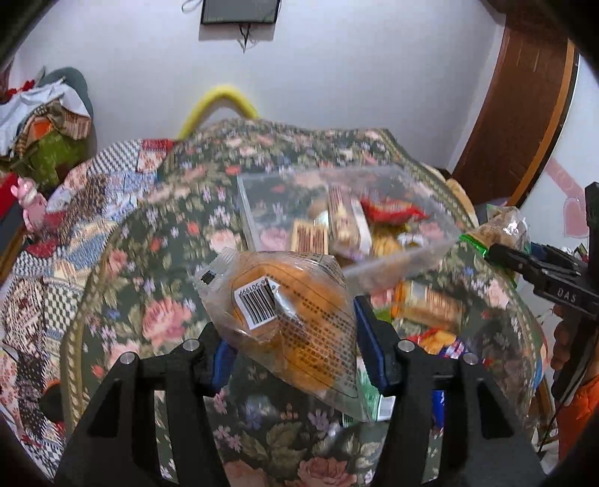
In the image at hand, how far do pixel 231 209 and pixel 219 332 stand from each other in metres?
0.26

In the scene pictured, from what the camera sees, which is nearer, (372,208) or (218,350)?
(218,350)

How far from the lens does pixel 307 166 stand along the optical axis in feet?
1.33

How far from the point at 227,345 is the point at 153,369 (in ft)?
0.11

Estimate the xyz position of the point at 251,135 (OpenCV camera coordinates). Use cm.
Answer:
(-11.0, -24.0, 46.9)

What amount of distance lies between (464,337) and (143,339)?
0.38m

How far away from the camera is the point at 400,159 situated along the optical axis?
0.56m

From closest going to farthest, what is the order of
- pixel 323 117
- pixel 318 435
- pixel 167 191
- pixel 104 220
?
1. pixel 318 435
2. pixel 167 191
3. pixel 104 220
4. pixel 323 117

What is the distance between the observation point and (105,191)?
0.56 meters

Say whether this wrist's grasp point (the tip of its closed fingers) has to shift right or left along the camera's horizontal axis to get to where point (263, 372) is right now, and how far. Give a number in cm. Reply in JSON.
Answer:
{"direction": "left", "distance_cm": 3.4}

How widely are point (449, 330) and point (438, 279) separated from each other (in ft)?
0.31

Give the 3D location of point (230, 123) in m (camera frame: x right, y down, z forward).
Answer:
(-0.196, -0.333, 0.569)

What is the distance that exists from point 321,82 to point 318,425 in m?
1.54

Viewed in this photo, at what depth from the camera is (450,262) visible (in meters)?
0.30

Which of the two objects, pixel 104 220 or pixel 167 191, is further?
pixel 104 220

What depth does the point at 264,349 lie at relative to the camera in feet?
0.28

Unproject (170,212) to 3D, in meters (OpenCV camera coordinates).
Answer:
(-0.186, -0.042, 0.292)

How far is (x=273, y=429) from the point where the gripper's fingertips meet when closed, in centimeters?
13.1

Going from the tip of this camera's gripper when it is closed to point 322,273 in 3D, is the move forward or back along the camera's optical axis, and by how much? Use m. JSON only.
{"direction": "back", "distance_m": 0.032}

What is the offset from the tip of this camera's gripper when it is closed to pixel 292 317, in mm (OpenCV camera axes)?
(-3, -6, -45)

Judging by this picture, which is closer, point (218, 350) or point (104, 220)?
point (218, 350)

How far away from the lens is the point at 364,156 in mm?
530

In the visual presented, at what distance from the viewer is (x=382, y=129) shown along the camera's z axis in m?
0.66

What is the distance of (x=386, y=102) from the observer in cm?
135.6

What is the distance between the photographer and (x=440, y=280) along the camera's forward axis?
27.9cm

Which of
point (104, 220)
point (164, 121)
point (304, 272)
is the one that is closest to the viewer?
point (304, 272)

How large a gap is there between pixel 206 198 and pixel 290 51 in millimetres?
1226
